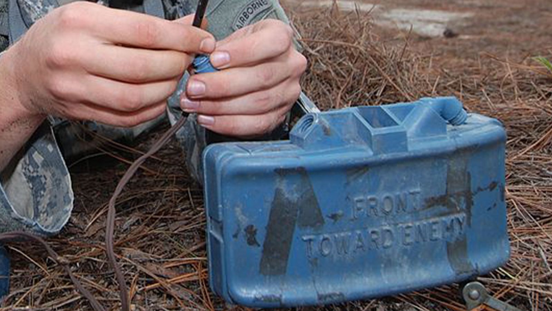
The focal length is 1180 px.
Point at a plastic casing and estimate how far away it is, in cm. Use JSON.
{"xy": [357, 206], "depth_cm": 82.0}
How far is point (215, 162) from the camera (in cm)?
80.3
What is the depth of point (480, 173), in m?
0.852
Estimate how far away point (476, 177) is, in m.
0.849
